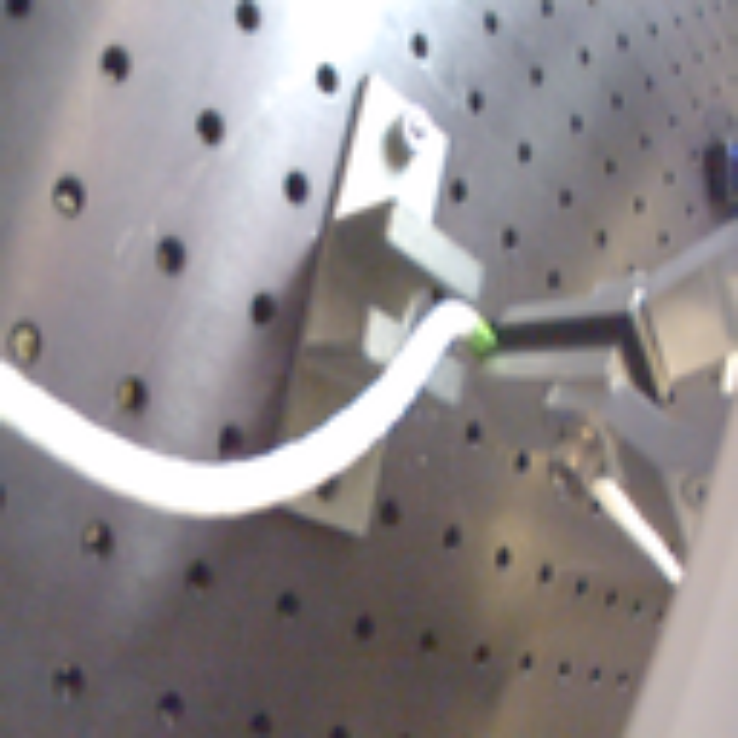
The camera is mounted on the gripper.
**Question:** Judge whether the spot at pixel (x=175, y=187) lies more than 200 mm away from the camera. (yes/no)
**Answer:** No.

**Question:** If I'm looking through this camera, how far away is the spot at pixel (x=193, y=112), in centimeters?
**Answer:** 12.6

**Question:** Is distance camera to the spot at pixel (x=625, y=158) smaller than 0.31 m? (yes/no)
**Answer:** Yes.

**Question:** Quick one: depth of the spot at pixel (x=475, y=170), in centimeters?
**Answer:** 17.8

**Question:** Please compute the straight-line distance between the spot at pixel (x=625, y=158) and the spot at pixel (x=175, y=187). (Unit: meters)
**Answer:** 0.185

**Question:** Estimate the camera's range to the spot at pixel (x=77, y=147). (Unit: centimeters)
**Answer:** 11.1

